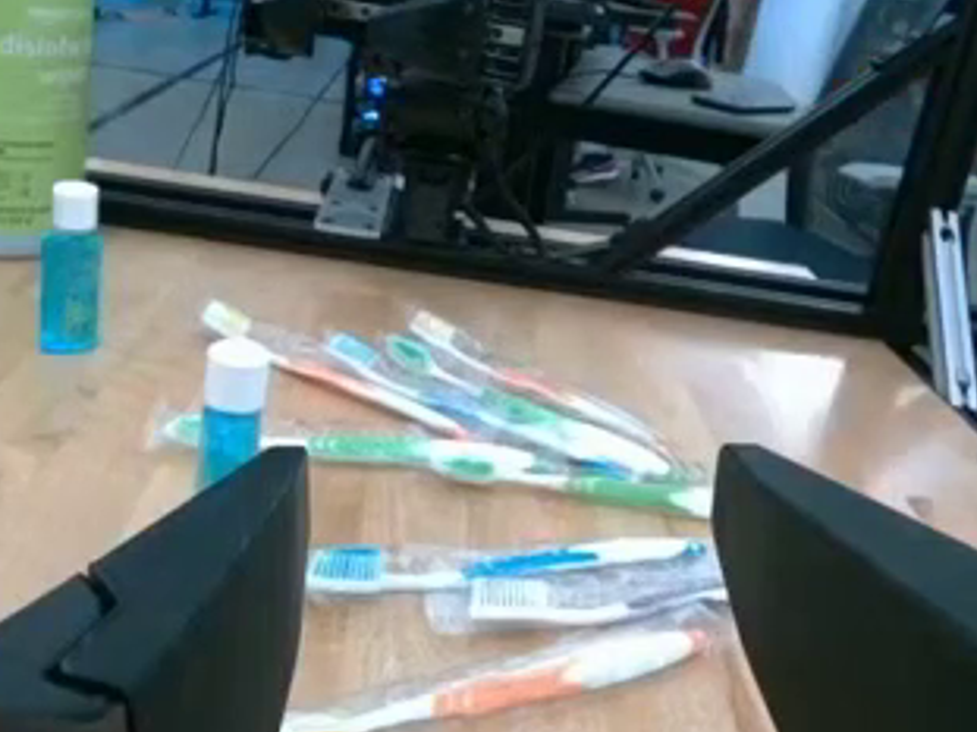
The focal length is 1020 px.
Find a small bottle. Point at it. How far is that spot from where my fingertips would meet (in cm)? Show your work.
Where the fingertips would meet: at (507, 479), depth ~ 11.0 cm
Small bottle: at (73, 246), depth ~ 52.8 cm
Forward = object depth - fingertip depth = 52.8 - 11.0 = 41.8 cm
Right of the fingertips ~ -18.6 cm
Down from the fingertips ~ -4.8 cm
Straight-line distance = sqrt(forward**2 + right**2 + down**2) = sqrt(41.8**2 + (-18.6)**2 + (-4.8)**2) = 46.0 cm
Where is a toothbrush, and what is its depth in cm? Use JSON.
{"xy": [604, 664], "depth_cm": 36.5}
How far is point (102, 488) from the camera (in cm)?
43.2
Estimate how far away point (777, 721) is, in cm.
9.1
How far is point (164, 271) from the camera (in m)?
0.683
